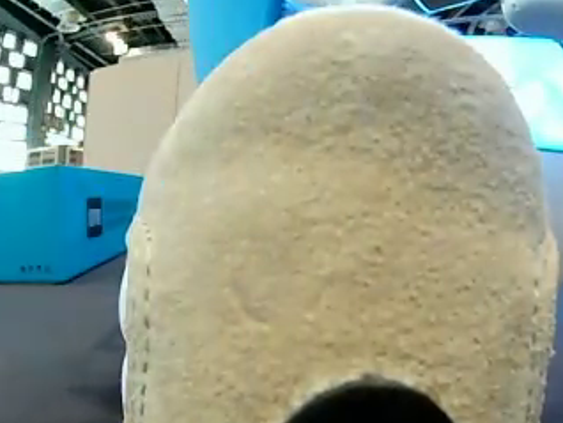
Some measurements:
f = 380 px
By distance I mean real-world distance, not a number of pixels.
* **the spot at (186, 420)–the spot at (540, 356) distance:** 6 cm.
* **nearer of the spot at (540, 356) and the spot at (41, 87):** The spot at (540, 356).
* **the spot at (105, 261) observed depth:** 53 cm.
